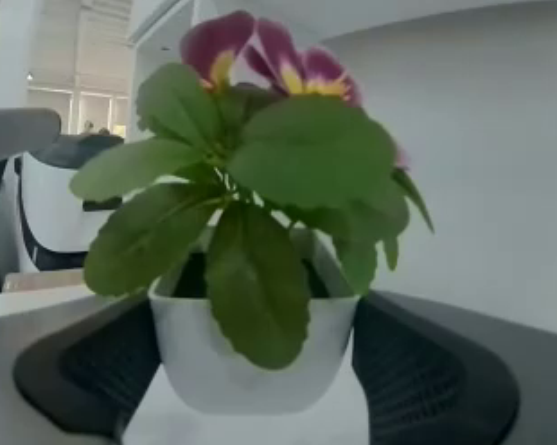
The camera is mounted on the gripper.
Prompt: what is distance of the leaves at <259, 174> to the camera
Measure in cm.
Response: 6.3 cm

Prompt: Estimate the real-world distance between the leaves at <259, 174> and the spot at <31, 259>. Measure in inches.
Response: 44.0 in

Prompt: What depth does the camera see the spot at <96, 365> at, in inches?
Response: 2.3 in

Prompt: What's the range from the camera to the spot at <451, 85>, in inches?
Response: 12.8 in

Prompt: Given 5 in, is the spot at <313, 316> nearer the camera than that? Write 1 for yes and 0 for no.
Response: 1

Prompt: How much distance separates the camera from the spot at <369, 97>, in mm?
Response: 426 mm

